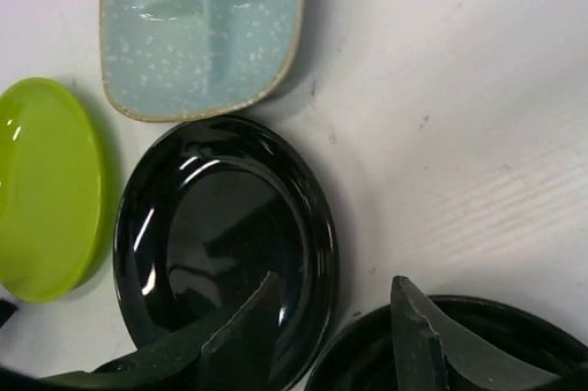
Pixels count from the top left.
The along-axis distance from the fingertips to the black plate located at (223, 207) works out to 3.1 in.
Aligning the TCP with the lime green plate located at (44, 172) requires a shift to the left.
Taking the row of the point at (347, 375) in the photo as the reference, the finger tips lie above it.
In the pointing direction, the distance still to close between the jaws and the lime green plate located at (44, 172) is 6.1 in.
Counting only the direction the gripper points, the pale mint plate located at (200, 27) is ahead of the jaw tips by 6.2 in.
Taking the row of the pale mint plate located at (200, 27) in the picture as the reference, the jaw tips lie below it.
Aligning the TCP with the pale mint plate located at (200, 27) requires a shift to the left.
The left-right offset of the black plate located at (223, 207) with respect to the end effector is 2.5 in to the left.
